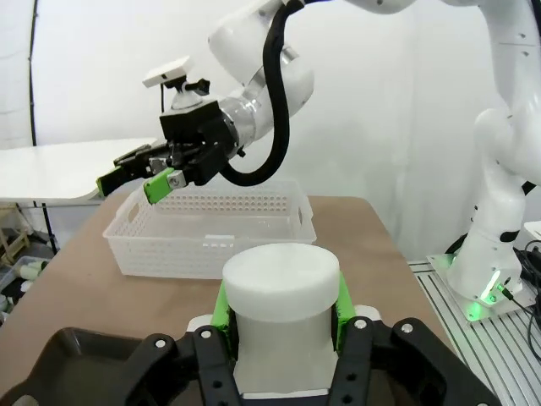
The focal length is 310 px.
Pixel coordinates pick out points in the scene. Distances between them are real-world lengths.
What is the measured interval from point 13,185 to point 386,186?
1647mm

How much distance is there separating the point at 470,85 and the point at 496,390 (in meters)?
1.452

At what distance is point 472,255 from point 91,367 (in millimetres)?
734

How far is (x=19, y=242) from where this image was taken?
5.453 feet

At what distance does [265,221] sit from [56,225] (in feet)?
4.897

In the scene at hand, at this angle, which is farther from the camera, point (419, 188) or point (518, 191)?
point (419, 188)

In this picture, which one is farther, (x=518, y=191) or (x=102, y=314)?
(x=518, y=191)

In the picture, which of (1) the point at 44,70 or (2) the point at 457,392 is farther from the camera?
(1) the point at 44,70

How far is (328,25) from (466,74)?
0.755m

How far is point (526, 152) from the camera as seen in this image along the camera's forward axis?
42.2 cm

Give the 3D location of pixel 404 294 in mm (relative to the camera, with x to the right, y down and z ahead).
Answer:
(189, 123, 392)

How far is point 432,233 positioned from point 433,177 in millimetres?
351

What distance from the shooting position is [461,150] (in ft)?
4.699

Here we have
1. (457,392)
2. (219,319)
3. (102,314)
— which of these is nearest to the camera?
(457,392)

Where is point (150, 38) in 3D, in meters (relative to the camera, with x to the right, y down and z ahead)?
(-0.513, -0.725, 1.117)

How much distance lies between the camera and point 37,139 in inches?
53.33

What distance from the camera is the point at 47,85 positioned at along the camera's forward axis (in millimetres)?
1221

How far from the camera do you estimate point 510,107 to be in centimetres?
44.2

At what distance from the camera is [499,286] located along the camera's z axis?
1.827 ft

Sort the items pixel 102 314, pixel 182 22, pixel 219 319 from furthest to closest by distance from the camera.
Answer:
pixel 182 22 > pixel 102 314 > pixel 219 319

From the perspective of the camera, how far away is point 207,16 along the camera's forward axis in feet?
3.504

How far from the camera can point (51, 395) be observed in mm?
214

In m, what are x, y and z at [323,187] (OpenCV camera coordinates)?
(0.268, -0.100, 1.531)
